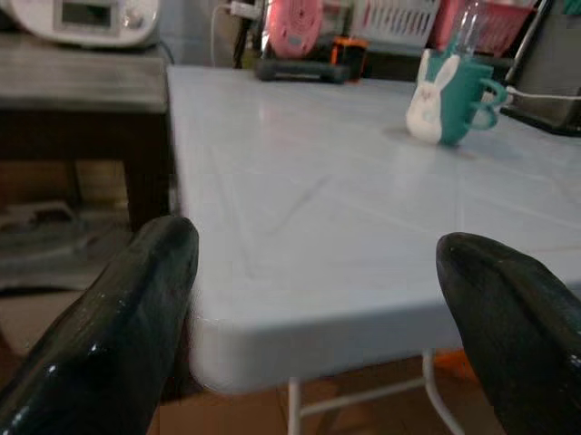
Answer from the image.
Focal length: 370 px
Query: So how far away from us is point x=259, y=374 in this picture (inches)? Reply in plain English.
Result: Estimated at 6.5 in.
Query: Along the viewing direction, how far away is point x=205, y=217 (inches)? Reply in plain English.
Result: It's roughly 9.3 in from the lens.
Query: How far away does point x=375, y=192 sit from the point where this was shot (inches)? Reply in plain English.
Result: It's 11.8 in away.
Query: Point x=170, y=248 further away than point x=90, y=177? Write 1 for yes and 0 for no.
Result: 0
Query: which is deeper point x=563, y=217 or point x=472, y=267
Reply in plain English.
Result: Point x=563, y=217 is deeper.
